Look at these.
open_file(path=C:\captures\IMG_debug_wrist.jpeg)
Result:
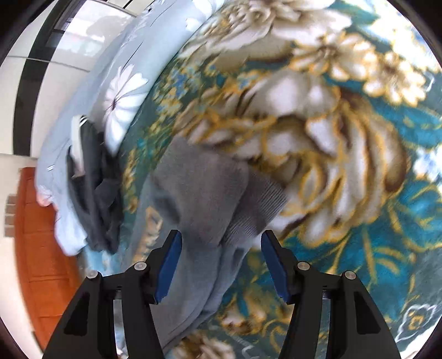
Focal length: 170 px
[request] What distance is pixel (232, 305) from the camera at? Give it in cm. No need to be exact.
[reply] 15 cm
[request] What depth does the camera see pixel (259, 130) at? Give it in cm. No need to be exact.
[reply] 15 cm
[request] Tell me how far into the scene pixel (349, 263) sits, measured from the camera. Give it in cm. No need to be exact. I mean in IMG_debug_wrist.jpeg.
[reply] 9 cm
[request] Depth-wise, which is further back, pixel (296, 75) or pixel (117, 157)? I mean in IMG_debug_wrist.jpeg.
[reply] pixel (117, 157)
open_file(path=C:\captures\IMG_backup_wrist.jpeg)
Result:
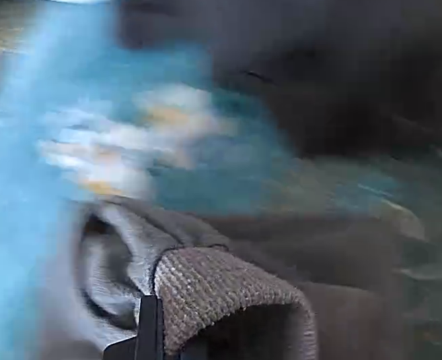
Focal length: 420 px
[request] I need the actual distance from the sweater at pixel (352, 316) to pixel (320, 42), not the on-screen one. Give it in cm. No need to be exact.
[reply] 18 cm
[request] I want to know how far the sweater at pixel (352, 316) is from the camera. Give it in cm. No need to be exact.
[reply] 21 cm
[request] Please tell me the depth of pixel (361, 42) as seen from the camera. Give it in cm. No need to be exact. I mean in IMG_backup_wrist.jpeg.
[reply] 25 cm
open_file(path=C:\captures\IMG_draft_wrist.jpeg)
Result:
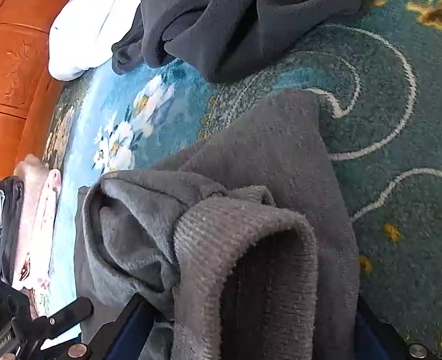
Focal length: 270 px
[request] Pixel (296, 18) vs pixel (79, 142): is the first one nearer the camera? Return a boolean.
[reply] true
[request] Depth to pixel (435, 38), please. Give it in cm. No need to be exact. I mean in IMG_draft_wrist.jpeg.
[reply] 9 cm
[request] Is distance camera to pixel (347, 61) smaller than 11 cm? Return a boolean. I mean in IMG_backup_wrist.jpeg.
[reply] false
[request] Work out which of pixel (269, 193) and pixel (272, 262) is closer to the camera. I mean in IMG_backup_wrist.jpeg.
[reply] pixel (272, 262)
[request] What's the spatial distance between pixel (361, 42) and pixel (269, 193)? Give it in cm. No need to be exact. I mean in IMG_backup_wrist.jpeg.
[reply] 13 cm
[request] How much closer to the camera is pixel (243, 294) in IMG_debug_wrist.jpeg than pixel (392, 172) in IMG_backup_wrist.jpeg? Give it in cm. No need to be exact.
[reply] 12 cm
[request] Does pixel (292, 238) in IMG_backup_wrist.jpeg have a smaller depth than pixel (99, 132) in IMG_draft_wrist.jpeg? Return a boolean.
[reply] true
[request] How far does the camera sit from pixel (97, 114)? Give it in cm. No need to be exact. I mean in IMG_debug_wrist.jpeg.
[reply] 38 cm
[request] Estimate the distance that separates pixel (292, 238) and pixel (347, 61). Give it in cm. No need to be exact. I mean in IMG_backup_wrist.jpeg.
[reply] 12 cm
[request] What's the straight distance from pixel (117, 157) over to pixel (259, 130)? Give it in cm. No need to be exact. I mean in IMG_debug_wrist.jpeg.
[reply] 33 cm
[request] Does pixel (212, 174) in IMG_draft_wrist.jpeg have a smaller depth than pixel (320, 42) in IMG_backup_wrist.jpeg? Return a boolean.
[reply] true
